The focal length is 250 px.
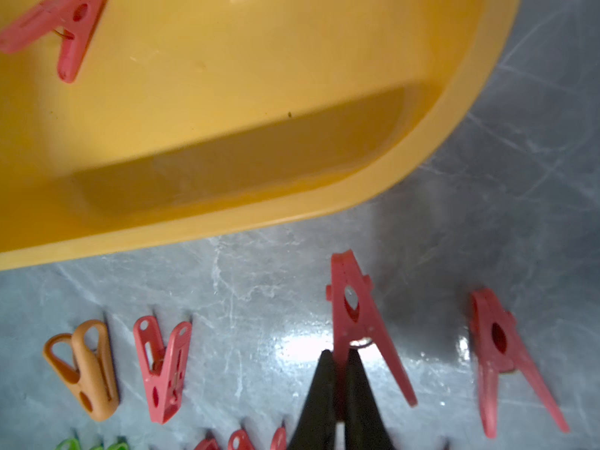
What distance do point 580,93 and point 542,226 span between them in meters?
0.049

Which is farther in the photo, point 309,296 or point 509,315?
point 309,296

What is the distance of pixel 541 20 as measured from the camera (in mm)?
86

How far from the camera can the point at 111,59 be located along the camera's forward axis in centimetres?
16.0

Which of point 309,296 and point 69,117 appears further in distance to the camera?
point 69,117

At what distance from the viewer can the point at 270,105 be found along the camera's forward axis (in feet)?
0.412

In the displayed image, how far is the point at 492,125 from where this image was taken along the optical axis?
95mm

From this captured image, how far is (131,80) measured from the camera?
0.156 meters

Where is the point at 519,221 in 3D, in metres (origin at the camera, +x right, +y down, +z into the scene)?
(0.090, -0.001, 0.093)

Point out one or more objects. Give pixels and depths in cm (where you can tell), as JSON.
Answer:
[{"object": "red clothespin", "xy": [345, 273]}, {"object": "clothespins", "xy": [161, 401], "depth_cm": 15.3}, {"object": "orange clothespin", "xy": [83, 370], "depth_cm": 17.0}]

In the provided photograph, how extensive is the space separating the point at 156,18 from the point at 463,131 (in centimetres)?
16.9

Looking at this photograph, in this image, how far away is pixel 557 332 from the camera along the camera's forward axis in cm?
9.1

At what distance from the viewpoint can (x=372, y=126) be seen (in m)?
0.109

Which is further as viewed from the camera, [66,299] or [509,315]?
[66,299]

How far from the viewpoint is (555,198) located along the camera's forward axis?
0.088 m

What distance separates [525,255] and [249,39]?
157mm

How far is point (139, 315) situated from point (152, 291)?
0.019 metres

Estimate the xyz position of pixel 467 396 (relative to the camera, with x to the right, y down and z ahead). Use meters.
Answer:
(0.074, 0.071, 0.105)
